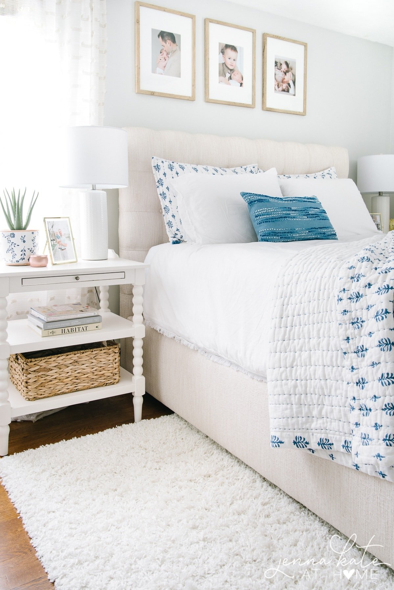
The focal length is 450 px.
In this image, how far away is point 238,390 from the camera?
160 centimetres

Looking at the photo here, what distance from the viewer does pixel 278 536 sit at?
50.1 inches

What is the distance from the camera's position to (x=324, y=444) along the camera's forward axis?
1.17 meters

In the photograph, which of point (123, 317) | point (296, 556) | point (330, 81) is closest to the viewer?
point (296, 556)

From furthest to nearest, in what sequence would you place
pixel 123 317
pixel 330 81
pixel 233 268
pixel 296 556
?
1. pixel 330 81
2. pixel 123 317
3. pixel 233 268
4. pixel 296 556

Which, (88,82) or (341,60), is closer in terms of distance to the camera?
(88,82)

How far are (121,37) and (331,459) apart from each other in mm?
2362

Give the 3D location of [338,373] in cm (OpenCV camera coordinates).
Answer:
(36, 20, 113)

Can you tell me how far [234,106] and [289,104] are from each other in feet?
1.59

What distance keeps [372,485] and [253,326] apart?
0.58 meters

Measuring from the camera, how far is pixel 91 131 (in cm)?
192

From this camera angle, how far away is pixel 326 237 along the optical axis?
2168 mm

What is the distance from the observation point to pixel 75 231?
2.32 meters

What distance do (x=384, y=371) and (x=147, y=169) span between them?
1.78 meters

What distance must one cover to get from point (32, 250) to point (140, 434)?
35.7 inches

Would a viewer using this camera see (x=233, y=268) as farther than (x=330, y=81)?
No

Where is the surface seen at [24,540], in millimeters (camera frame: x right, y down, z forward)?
(-491, 700, 1289)

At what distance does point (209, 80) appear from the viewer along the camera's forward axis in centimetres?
282

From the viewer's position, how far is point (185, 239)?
227cm

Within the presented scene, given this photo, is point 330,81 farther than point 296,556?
Yes

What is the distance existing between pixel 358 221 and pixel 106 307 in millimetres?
1516

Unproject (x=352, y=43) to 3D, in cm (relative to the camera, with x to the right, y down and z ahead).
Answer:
(119, -192, 347)

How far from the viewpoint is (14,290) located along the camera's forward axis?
1718 millimetres
